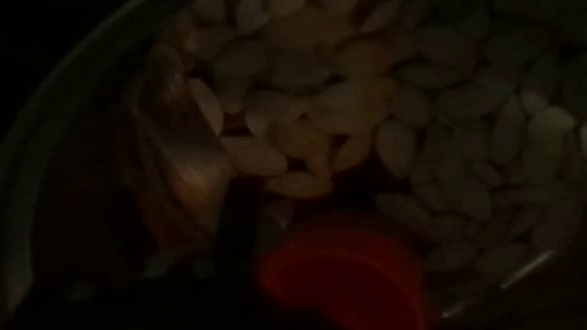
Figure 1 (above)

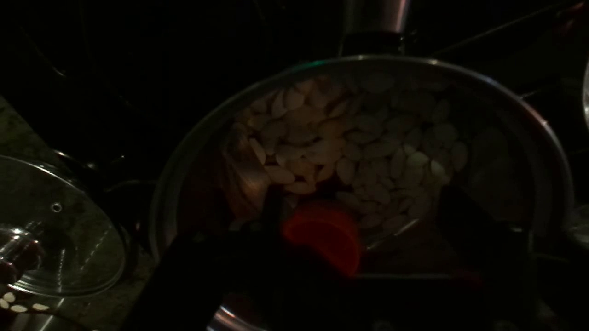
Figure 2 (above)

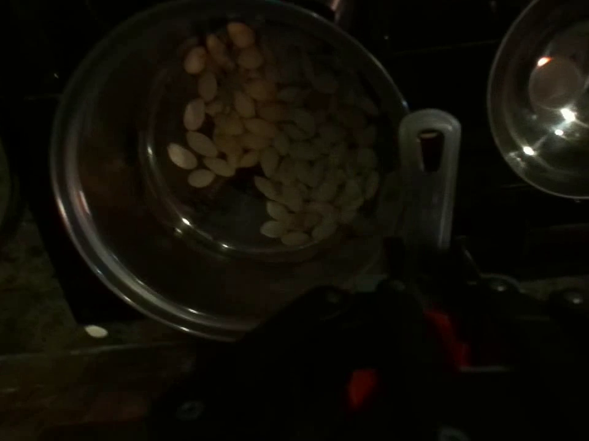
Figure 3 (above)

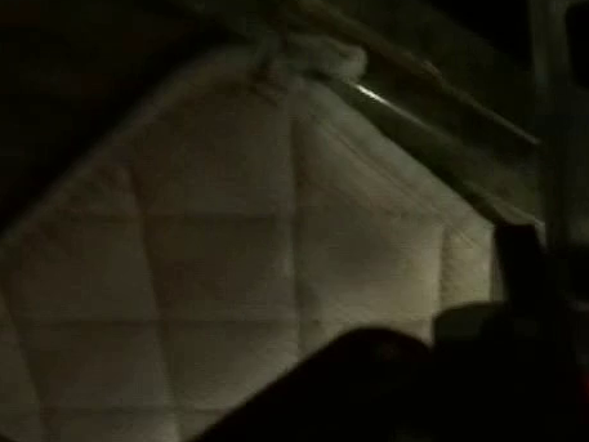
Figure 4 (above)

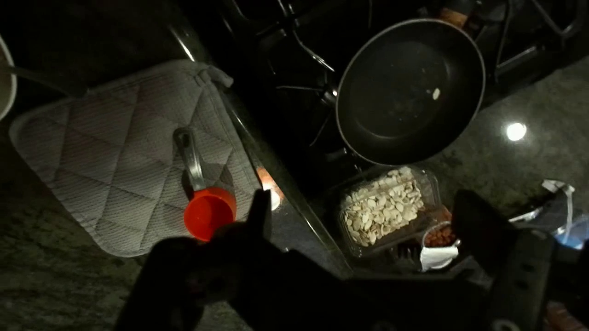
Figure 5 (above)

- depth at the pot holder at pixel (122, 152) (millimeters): 347
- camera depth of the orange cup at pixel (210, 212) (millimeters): 361
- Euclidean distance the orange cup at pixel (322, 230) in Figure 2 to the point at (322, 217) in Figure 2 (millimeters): 8
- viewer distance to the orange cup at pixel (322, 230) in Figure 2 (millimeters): 215
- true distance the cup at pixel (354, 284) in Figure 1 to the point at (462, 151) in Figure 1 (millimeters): 52
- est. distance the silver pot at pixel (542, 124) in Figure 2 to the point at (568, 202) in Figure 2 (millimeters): 48
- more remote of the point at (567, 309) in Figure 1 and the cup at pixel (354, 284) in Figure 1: point at (567, 309) in Figure 1
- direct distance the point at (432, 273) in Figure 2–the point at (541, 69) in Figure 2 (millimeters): 150
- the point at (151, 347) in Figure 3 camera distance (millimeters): 461
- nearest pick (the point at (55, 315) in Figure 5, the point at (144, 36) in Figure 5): point at (144, 36) in Figure 5
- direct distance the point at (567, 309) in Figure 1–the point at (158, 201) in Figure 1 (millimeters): 144
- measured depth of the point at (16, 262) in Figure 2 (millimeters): 304
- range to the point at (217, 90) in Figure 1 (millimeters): 216
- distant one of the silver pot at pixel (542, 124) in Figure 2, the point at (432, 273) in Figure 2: point at (432, 273) in Figure 2
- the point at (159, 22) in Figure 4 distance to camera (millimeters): 288
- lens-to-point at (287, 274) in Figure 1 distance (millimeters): 219
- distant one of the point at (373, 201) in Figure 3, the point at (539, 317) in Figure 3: point at (373, 201) in Figure 3
